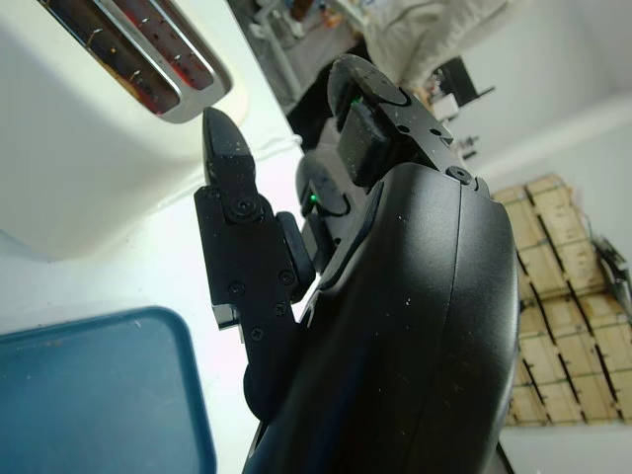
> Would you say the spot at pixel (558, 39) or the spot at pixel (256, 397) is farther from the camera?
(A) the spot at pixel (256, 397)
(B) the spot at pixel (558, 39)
B
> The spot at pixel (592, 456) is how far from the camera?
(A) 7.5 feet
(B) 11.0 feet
A
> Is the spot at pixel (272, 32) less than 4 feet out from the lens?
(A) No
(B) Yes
A
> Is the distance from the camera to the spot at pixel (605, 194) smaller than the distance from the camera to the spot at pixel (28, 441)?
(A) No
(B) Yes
A
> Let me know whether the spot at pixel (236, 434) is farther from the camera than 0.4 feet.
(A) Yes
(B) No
A
